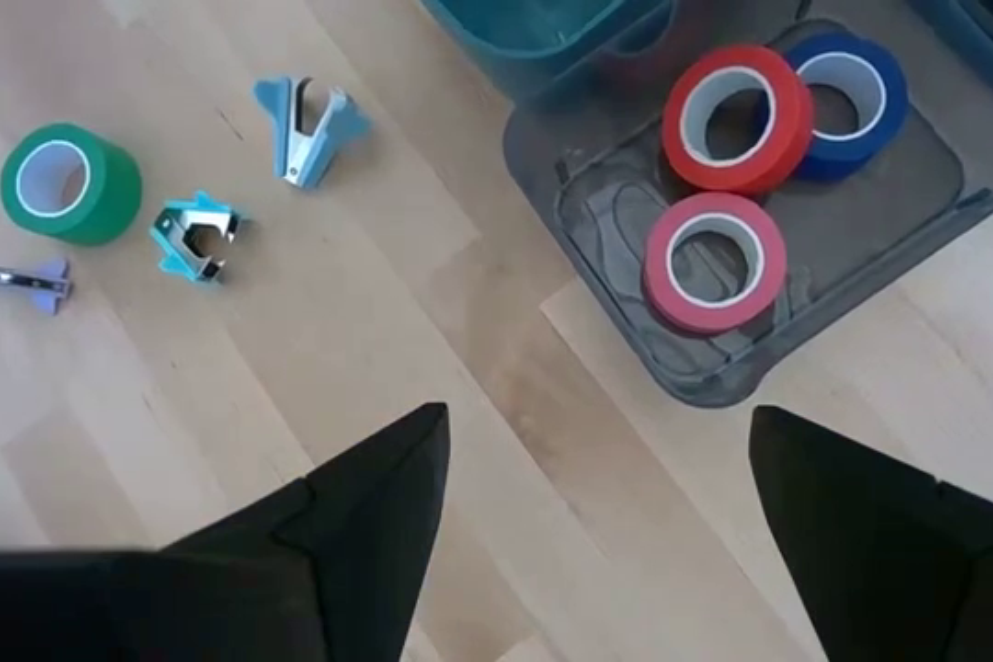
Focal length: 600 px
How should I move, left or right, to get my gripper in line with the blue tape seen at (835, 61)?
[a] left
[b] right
b
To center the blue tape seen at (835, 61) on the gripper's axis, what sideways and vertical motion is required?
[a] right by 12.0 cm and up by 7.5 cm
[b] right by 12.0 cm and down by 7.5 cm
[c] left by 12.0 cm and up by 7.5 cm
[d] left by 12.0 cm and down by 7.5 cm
a
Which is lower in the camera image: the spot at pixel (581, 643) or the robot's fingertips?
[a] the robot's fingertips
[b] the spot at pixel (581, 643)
b
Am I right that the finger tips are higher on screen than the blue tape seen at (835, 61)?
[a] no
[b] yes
a
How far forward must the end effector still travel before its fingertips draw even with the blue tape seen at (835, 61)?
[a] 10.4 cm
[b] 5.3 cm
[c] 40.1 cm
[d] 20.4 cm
d
